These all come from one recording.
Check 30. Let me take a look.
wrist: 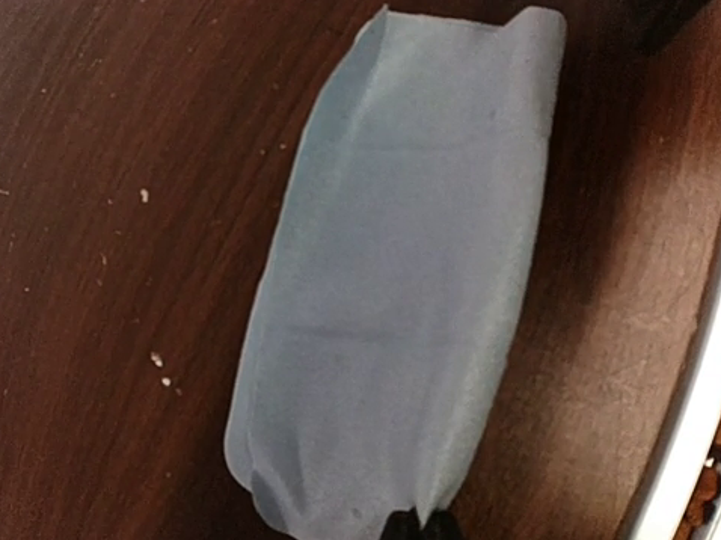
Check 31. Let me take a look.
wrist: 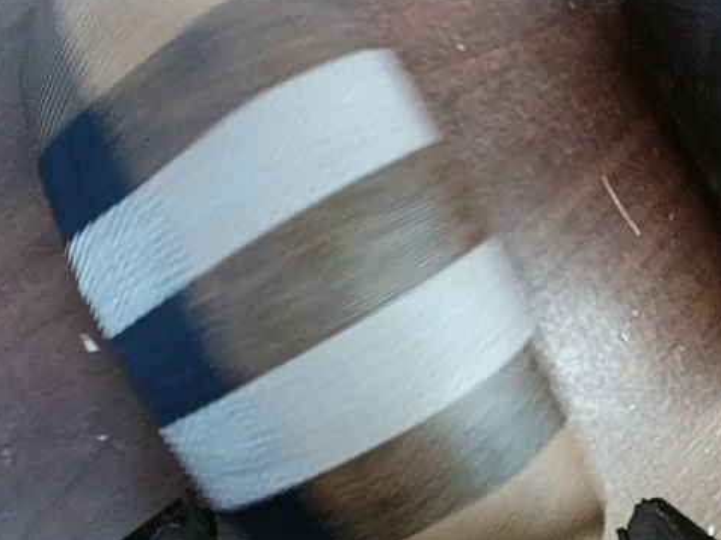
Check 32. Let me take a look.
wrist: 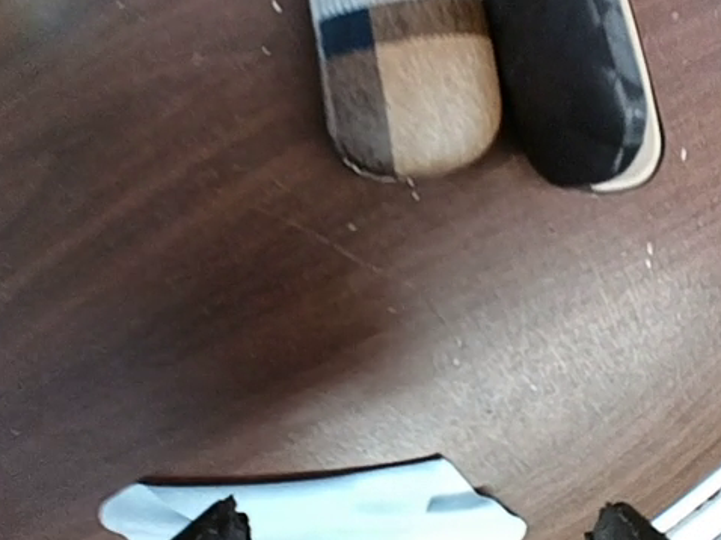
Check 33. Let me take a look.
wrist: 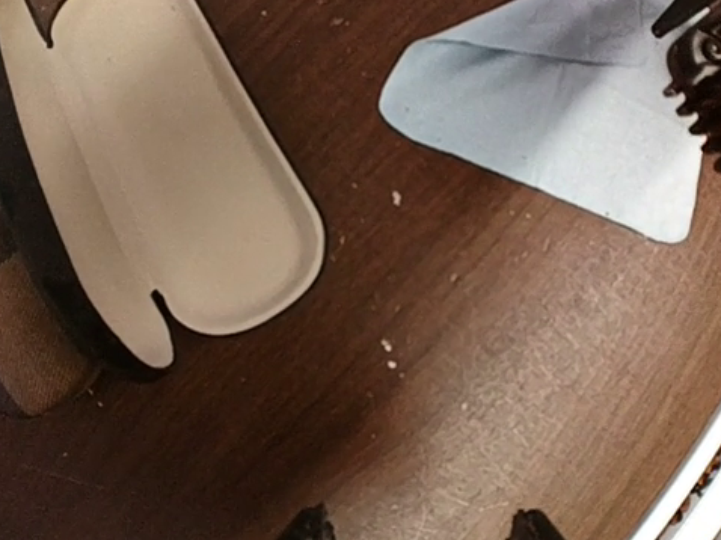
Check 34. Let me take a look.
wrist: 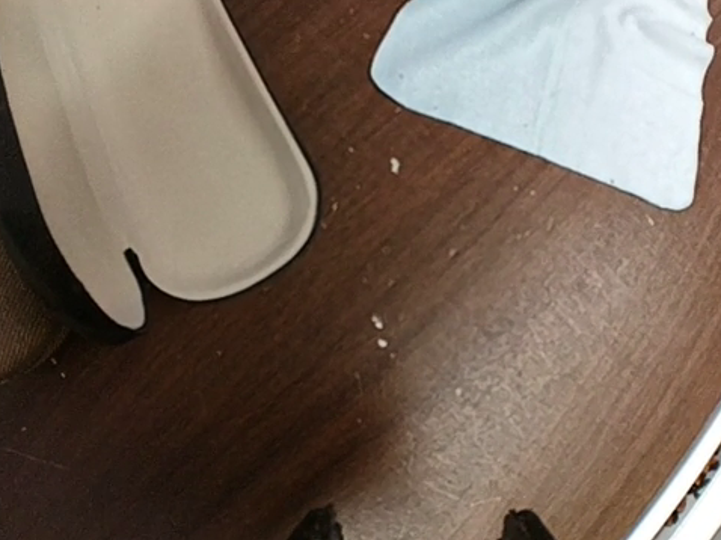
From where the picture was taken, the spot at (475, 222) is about 163mm away.
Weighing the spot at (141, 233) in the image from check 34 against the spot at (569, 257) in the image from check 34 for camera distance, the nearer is the spot at (141, 233) in the image from check 34.
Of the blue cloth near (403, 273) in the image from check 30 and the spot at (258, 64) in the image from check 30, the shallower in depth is the blue cloth near (403, 273) in the image from check 30.
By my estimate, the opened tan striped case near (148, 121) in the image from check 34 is 150mm from the camera.
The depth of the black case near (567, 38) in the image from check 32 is 126mm.
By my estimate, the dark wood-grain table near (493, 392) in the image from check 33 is 169mm from the camera.
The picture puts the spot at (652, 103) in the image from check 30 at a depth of 112mm.
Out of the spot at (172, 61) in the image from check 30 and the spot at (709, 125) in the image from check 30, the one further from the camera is the spot at (172, 61) in the image from check 30.
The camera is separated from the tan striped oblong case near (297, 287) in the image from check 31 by 67mm.
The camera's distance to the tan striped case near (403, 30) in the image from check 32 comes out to 154mm.
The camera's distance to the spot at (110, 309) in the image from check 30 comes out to 142mm.
